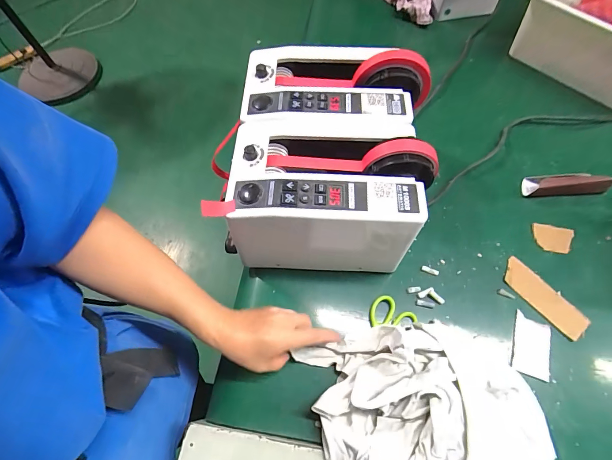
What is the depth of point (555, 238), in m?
0.469
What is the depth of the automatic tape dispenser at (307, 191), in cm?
41.8
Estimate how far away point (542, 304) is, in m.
0.434
